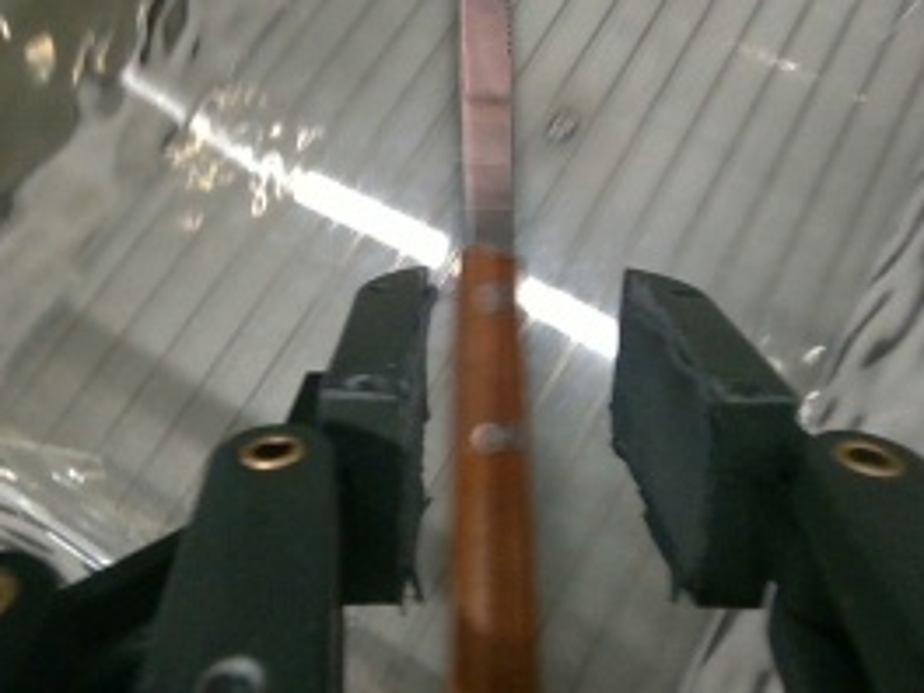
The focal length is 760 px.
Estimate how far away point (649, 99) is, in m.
0.177
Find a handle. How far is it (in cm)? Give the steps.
Position in the image: (495, 446)
Endpoints: (456, 469), (530, 469)
Span in the image = 530 - 456 = 74 px
Actual span ≈ 1.4 cm
Distance = focal length * actual span / span in the image = 760 * 1.4 / 74 = 14.4 cm
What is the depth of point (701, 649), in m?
0.142
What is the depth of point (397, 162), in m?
0.172
